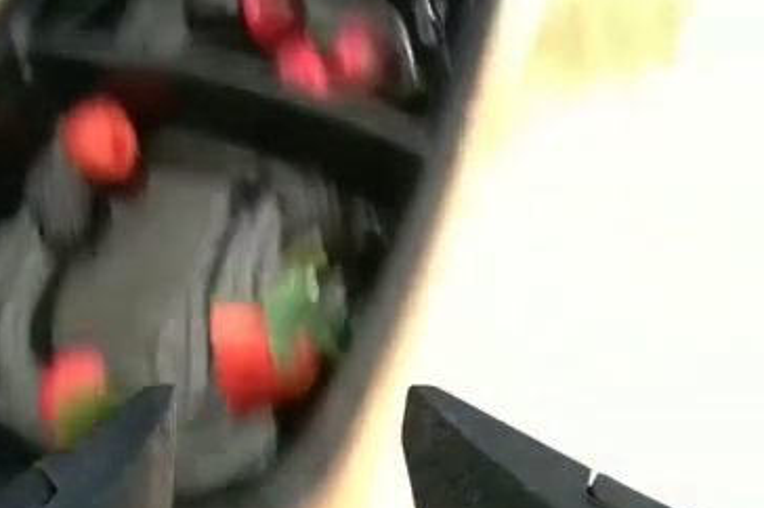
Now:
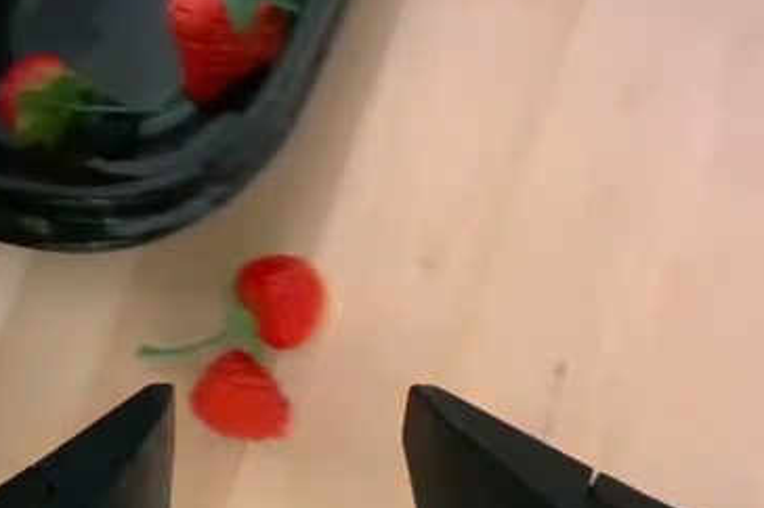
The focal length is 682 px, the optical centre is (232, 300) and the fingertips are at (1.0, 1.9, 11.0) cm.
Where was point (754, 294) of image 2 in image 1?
out of view
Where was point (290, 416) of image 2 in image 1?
out of view
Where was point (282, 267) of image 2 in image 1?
out of view
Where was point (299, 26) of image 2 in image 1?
[341, 366]
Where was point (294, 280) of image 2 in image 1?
out of view
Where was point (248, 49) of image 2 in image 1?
[289, 382]
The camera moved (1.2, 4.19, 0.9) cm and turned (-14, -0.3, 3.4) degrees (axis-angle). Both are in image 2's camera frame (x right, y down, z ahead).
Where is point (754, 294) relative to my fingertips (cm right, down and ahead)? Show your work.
Match in image 1: out of view, so can't triangulate
Estimated depth: about 17.9 cm
Right of the camera: about 13.9 cm
Down from the camera: about -0.1 cm
Offset = (right, down, depth) - fingertips = (13.9, -0.1, 17.9) - (1.0, 1.9, 11.0) = (12.9, -2.0, 6.9) cm
Would the fingertips close on that exact spot? no
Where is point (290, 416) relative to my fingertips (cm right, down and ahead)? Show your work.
Match in image 1: out of view, so can't triangulate
Estimated depth: about 19.3 cm
Right of the camera = (x - centre x) * depth / focal length = (290 - 232) * 19.3 / 682 = 1.6 cm
Down from the camera = (y - centre y) * depth / focal length = (416 - 300) * 19.3 / 682 = 3.3 cm
Offset = (right, down, depth) - fingertips = (1.6, 3.3, 19.3) - (1.0, 1.9, 11.0) = (0.6, 1.4, 8.3) cm
Would the fingertips close on that exact spot? no
